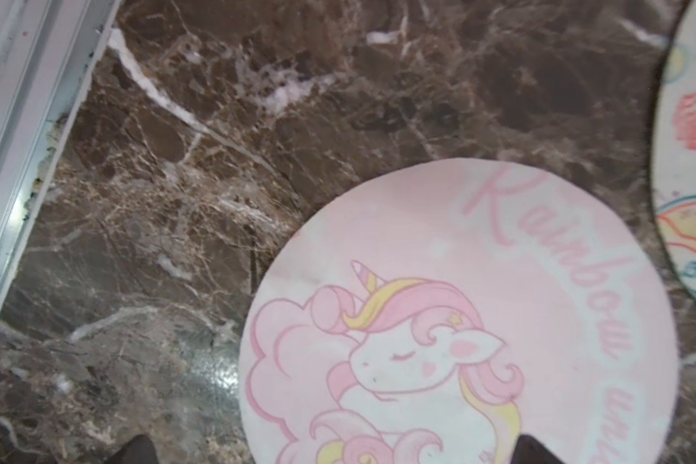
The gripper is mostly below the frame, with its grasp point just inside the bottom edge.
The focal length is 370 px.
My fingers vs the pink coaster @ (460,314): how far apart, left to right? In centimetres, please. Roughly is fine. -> 5 cm right
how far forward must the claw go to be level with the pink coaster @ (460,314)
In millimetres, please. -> About 57 mm
